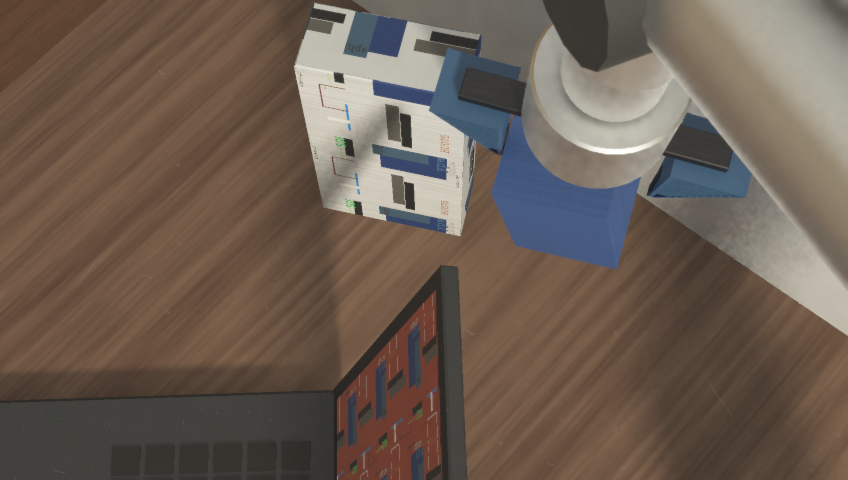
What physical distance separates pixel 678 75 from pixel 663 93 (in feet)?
0.449

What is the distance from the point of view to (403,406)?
23.21 inches

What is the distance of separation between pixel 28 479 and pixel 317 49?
29.3 cm

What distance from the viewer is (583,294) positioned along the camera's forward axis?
76.1 cm

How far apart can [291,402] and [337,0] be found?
277 millimetres

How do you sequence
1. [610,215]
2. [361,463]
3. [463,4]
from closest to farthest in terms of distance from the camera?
[610,215], [361,463], [463,4]

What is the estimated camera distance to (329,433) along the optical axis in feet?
2.356

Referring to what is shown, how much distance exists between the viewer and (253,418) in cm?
72.2

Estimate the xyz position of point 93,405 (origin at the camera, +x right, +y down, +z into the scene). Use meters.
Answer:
(-0.188, 0.094, 0.726)

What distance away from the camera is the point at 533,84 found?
1.609 ft

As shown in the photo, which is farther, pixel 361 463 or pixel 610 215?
pixel 361 463

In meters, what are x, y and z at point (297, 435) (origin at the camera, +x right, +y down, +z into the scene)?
(-0.071, 0.110, 0.718)

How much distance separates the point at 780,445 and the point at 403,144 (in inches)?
10.81

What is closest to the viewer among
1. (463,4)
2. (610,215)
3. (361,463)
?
(610,215)

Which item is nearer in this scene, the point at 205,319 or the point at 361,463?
the point at 361,463

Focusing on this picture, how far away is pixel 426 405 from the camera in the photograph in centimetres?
55.6

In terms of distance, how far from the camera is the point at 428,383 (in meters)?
0.556

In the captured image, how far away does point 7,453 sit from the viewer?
716 mm

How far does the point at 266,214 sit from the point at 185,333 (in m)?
0.088

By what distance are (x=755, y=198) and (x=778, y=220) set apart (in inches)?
0.70

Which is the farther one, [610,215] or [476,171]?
[476,171]

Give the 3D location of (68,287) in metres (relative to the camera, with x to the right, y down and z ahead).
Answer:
(-0.213, 0.029, 0.767)

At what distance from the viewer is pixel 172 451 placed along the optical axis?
2.344 ft
